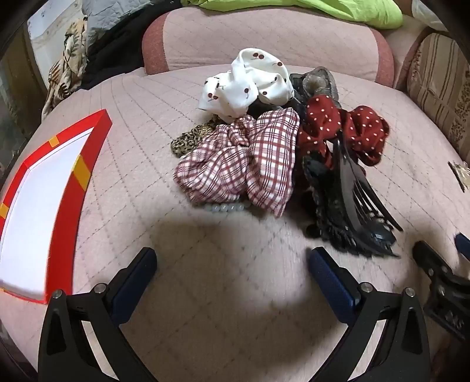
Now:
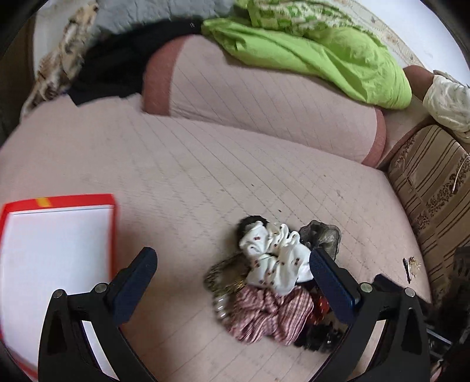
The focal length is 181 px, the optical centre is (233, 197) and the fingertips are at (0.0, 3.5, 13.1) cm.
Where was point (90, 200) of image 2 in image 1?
[88, 122]
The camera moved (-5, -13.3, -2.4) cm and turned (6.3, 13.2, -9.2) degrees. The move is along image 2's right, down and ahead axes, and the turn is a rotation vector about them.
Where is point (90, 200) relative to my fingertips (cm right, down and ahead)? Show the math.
Match in image 1: (88, 122)
Lens distortion: too large to triangulate
Depth by eye ≈ 19.8 cm
Right of the camera ≈ -20.5 cm
Down from the camera ≈ 0.5 cm
Offset = (right, down, depth) − fingertips = (-20.5, 0.5, 19.8) − (0.0, 3.5, 13.1) = (-20.5, -3.0, 6.7) cm
Between the fingers? no
